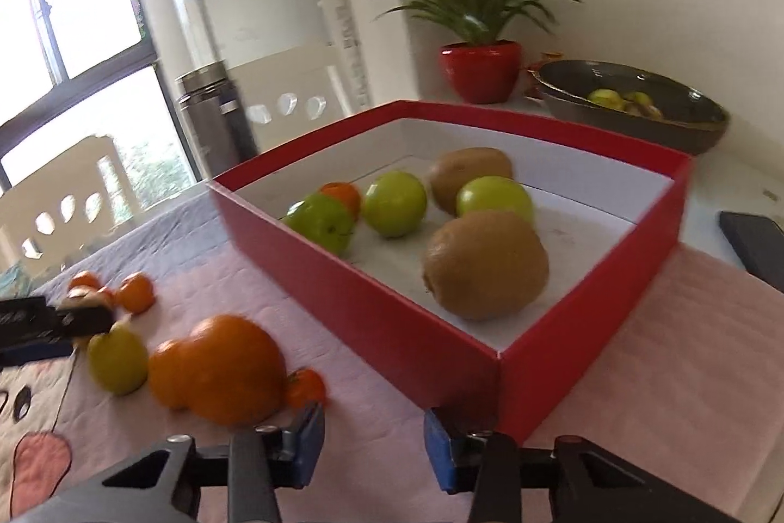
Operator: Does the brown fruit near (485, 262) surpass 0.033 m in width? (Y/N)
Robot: Y.
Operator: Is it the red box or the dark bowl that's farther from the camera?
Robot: The dark bowl.
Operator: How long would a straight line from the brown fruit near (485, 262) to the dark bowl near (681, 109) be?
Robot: 0.488 m.
